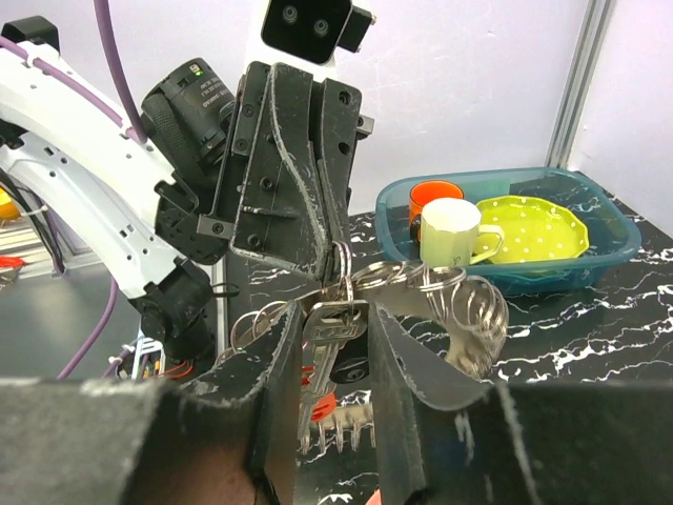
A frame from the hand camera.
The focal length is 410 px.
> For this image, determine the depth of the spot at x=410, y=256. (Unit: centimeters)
Around 67.6 cm
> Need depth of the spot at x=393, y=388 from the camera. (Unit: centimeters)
Around 7.4 cm
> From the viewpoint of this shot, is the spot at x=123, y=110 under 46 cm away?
Yep
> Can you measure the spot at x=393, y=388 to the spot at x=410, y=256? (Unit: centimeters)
Around 61.2 cm
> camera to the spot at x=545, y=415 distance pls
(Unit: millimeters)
Around 32 mm
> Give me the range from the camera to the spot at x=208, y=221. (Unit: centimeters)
Around 21.5 cm
